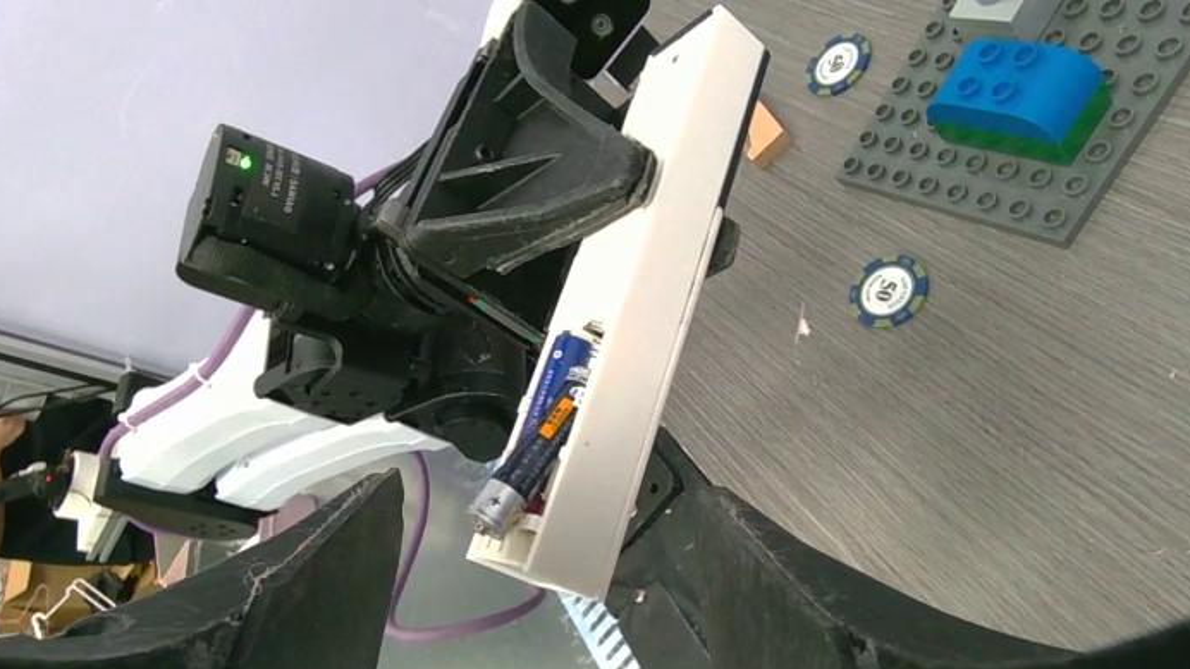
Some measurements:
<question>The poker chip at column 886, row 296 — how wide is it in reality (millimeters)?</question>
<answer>about 38mm</answer>
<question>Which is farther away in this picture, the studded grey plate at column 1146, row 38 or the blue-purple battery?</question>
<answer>the studded grey plate</answer>
